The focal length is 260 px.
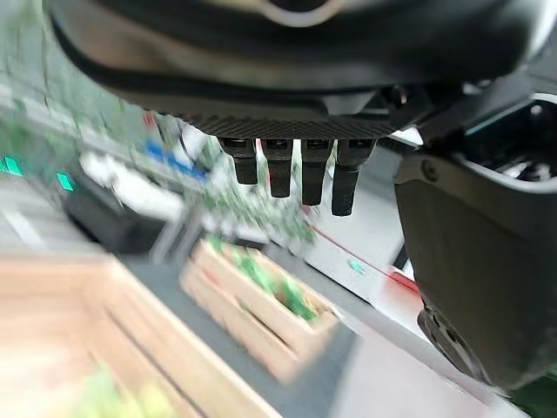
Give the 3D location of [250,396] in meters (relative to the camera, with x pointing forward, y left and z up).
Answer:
(0.337, 0.055, -0.230)

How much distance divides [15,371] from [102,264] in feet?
0.54

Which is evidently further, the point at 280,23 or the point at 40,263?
the point at 40,263

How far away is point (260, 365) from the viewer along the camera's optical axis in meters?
0.61

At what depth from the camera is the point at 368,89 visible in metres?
0.05

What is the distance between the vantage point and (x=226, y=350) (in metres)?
0.60

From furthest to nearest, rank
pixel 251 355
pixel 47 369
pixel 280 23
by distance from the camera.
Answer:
pixel 251 355
pixel 47 369
pixel 280 23

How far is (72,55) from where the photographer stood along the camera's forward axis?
0.169 feet

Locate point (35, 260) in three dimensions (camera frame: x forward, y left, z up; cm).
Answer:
(34.8, 34.4, -5.9)

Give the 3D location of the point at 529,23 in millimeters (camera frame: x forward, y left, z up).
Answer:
(39, -35, 29)

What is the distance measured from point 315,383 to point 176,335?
1.422 feet

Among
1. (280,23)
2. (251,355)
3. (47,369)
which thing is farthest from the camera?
(251,355)

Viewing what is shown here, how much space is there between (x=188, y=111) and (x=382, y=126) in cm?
4.8

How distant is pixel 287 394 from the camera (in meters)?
0.57

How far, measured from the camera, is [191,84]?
0.175 ft

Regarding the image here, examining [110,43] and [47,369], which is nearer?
[110,43]

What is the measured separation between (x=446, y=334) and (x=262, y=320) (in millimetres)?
627

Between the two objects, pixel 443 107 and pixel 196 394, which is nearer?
pixel 443 107

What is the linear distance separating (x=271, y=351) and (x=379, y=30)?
0.69 meters

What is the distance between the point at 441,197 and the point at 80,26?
78mm

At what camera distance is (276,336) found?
2.083ft

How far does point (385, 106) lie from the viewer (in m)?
0.06

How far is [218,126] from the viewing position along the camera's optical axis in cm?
7.6
